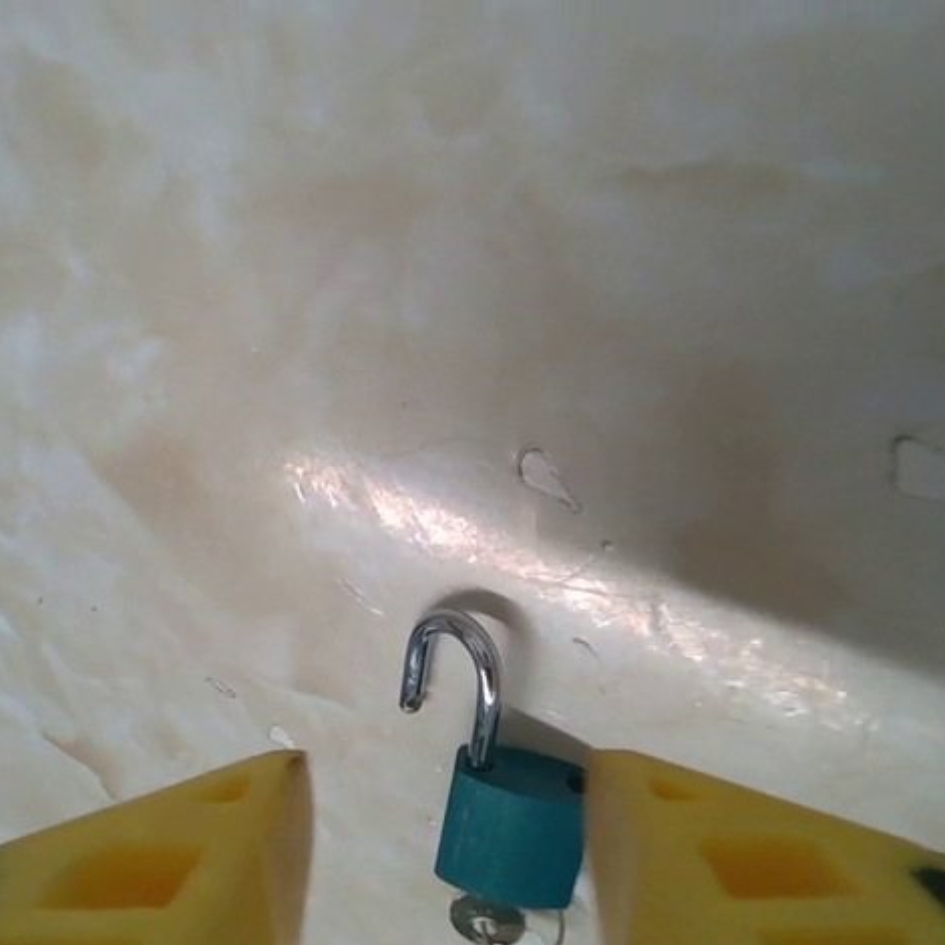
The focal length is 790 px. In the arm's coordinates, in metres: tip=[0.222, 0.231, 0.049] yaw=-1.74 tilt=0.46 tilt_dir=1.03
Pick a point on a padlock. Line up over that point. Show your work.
Padlock: at (509, 821)
Going straight down, the gripper lands at: (553, 641)
Gap right in the picture ≈ -0.003 m
Gap up in the picture ≈ -0.028 m
Picture right, in the arm's axes = (cos(yaw), sin(yaw)) = (cos(-1.74), sin(-1.74)) = (-0.168, -0.986)
Picture up, in the arm's axes = (-sin(yaw), cos(yaw)) = (0.986, -0.168)
Move = gap right * picture right + gap up * picture up = -0.003 * (-0.168, -0.986) + (-0.028) * (0.986, -0.168) = (-0.027, 0.008) m
Goal = tip + move = (0.222, 0.231) + (-0.027, 0.008) = (0.195, 0.239) m
Distance to move = sqrt((-0.027)^2 + 0.008^2) = 0.028 m
Lined up before the move (within 0.02 m)? 0.028 >= 0.02, so no
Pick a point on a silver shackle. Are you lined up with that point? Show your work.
Silver shackle: at (489, 702)
Going straight down, the gripper lands at: (553, 641)
Gap right in the picture ≈ -0.009 m
Gap up in the picture ≈ -0.010 m
Picture right, in the arm's axes = (cos(yaw), sin(yaw)) = (cos(-1.74), sin(-1.74)) = (-0.168, -0.986)
Picture up, in the arm's axes = (-sin(yaw), cos(yaw)) = (0.986, -0.168)
Move = gap right * picture right + gap up * picture up = -0.009 * (-0.168, -0.986) + (-0.010) * (0.986, -0.168) = (-0.008, 0.011) m
Goal = tip + move = (0.222, 0.231) + (-0.008, 0.011) = (0.214, 0.242) m
Distance to move = sqrt((-0.008)^2 + 0.011^2) = 0.014 m
Lined up (within 0.02 m)? 0.014 < 0.02, so yes
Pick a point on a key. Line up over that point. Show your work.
Key: at (489, 927)
Going straight down, the gripper lands at: (553, 641)
Gap right in the picture ≈ -0.008 m
Gap up in the picture ≈ -0.058 m
Picture right, in the arm's axes = (cos(yaw), sin(yaw)) = (cos(-1.74), sin(-1.74)) = (-0.168, -0.986)
Picture up, in the arm's axes = (-sin(yaw), cos(yaw)) = (0.986, -0.168)
Move = gap right * picture right + gap up * picture up = -0.008 * (-0.168, -0.986) + (-0.058) * (0.986, -0.168) = (-0.056, 0.018) m
Goal = tip + move = (0.222, 0.231) + (-0.056, 0.018) = (0.166, 0.249) m
Distance to move = sqrt((-0.056)^2 + 0.018^2) = 0.059 m
Lined up before the move (within 0.02 m)? 0.059 >= 0.02, so no
